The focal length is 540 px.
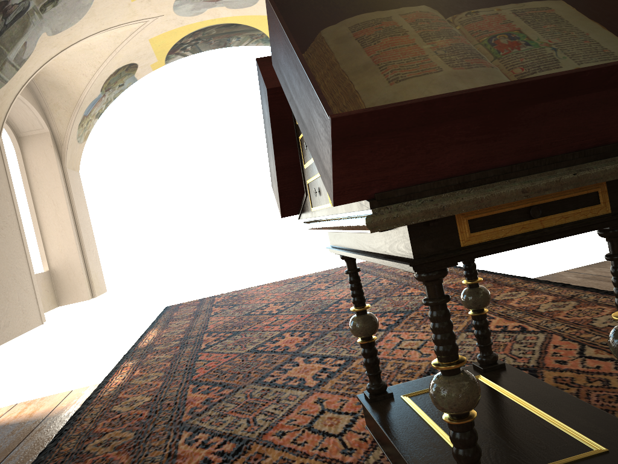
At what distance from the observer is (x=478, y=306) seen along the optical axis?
2.83m

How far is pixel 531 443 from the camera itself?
2.02 m

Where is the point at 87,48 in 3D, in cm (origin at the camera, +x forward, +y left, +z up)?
(1470, 608, 534)

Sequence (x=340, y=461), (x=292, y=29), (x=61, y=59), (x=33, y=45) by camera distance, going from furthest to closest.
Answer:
(x=61, y=59), (x=33, y=45), (x=340, y=461), (x=292, y=29)

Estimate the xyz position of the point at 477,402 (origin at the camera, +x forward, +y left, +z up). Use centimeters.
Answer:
(161, -51, -48)

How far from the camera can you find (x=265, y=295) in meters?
8.99

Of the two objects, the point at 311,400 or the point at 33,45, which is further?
the point at 33,45

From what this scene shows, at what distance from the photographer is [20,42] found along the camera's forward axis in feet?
36.9

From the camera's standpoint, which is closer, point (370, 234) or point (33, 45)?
point (370, 234)

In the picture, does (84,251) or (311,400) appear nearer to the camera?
(311,400)

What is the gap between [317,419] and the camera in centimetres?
315

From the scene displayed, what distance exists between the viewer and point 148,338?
7208 millimetres

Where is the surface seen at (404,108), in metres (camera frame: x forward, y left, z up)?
(1.25, -0.22, 0.31)

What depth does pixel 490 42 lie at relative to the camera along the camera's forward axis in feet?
4.74

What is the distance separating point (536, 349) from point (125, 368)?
4.07 meters

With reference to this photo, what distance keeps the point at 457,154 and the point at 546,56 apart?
34cm

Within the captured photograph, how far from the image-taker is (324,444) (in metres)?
2.78

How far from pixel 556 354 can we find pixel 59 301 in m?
15.9

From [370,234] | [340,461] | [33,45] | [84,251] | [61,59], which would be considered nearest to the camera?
[370,234]

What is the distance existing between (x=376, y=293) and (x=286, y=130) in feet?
15.3

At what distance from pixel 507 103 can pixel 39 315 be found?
1278cm

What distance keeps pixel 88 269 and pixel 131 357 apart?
38.7 feet

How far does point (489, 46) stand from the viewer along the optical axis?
1.43 metres
